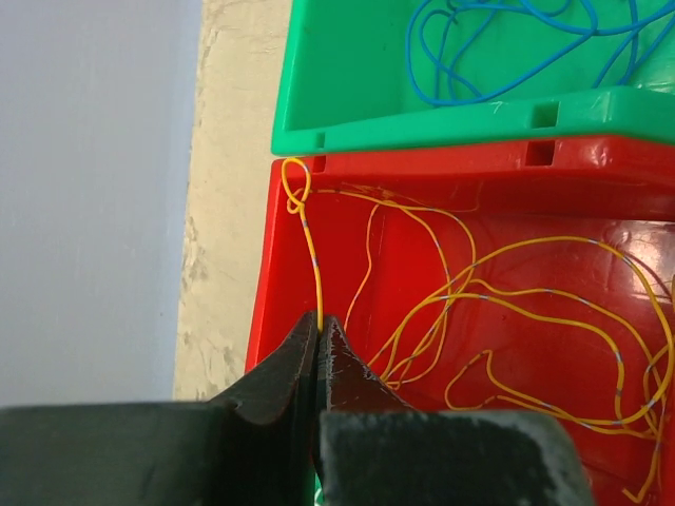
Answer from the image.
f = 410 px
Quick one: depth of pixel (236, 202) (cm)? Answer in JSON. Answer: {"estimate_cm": 36}
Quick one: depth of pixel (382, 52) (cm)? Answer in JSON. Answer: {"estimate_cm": 22}
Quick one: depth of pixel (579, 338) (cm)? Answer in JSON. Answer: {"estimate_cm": 17}
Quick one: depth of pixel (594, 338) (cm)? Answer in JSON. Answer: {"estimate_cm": 16}
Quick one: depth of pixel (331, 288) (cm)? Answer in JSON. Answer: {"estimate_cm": 22}
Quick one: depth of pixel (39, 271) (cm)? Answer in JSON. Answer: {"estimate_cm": 38}
